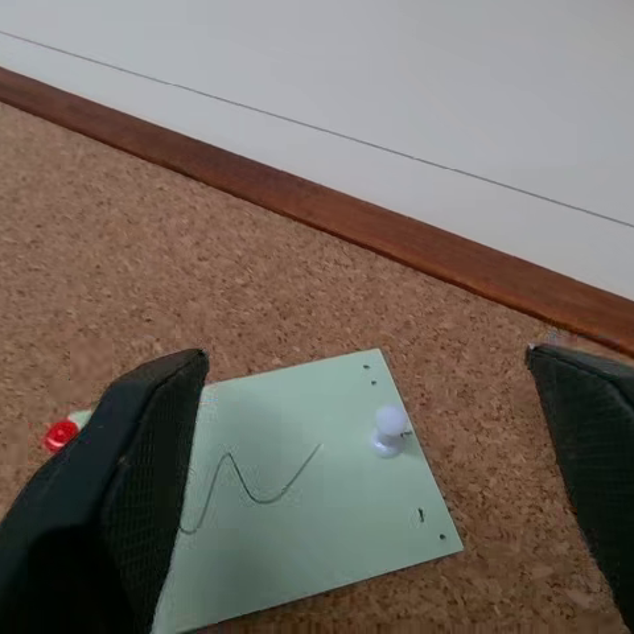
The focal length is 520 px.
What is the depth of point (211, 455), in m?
0.11
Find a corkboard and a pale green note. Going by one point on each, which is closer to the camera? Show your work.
Corkboard: at (64, 260), depth ≈ 14.9 cm
Pale green note: at (359, 515), depth ≈ 10.3 cm
Compare the depths: 10.3 < 14.9
Answer: pale green note
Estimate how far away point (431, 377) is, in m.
0.12
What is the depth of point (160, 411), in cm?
7.7
